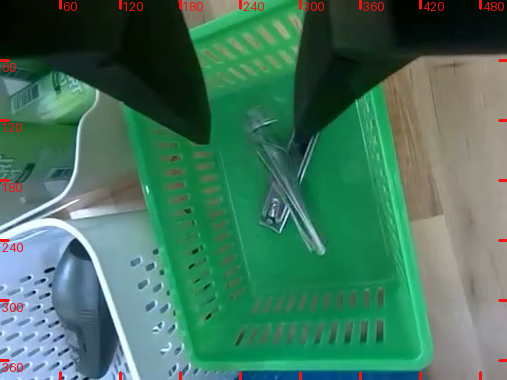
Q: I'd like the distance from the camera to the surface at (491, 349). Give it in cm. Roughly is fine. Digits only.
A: 17
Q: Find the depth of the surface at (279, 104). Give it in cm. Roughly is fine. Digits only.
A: 19
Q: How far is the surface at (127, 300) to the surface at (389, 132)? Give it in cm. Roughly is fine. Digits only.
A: 13
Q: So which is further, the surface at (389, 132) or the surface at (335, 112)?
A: surface at (389, 132)
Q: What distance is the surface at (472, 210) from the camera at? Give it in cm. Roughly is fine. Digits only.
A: 16
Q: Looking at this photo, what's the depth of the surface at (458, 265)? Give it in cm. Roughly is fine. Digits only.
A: 17
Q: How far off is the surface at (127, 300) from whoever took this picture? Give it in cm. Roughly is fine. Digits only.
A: 15
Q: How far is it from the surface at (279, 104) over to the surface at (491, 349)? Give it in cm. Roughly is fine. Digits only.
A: 17
